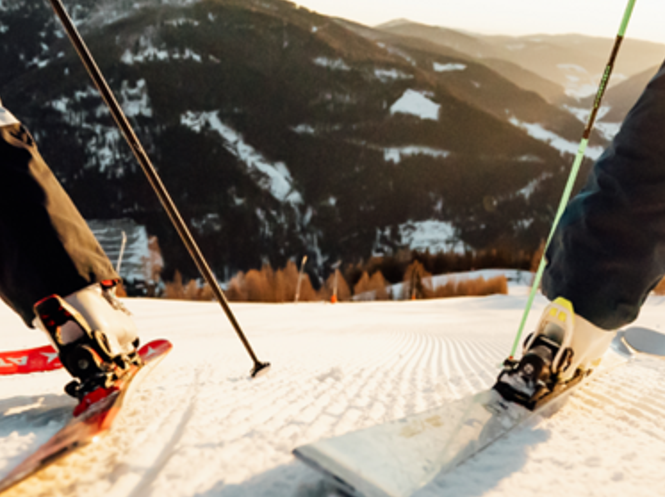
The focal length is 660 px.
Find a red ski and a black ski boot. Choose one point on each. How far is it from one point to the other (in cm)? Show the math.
Red ski: pixel (79, 424), depth ≈ 152.6 cm
Black ski boot: pixel (90, 337), depth ≈ 177.4 cm
Offset in the image plane ≈ 18.4 cm
Depth offset = 177.4 - 152.6 = 24.8 cm
Total distance = sqrt(offset in the image plane^2 + depth offset^2) = sqrt(18.4^2 + 24.8^2) = 30.9 cm
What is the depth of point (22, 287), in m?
1.76
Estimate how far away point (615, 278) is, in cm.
197.2
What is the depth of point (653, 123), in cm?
197.6
